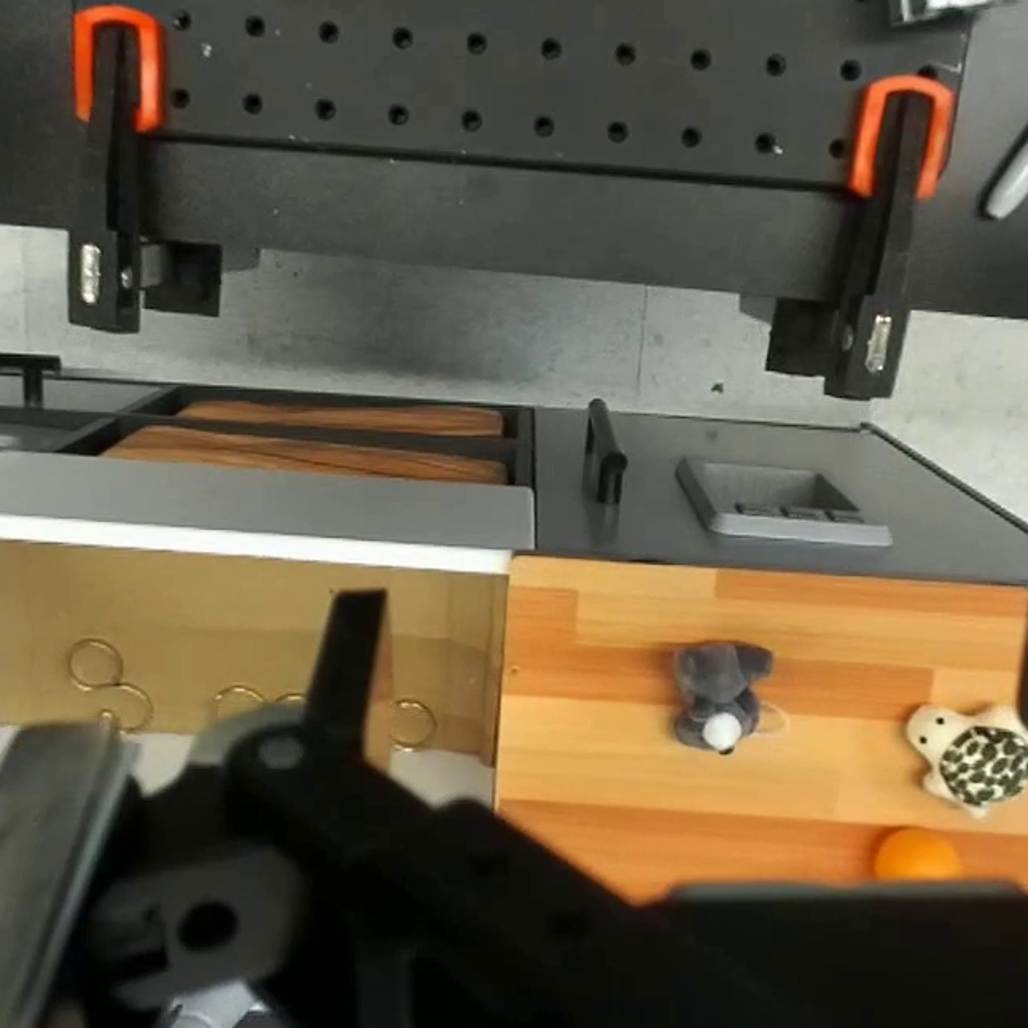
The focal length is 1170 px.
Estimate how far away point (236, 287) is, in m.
1.15
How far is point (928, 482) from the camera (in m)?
0.91
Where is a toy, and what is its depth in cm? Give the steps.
Pixel: (981, 750)
Edges: (941, 707), (1003, 799)
Apparent size = sqrt((1003 - 941)^2 + (799 - 707)^2) = 111 px
Real size ≈ 5.8 cm
Depth = focal length * real size / apparent size = 1170 * 5.8 / 111 = 61.1 cm
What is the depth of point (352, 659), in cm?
13.4
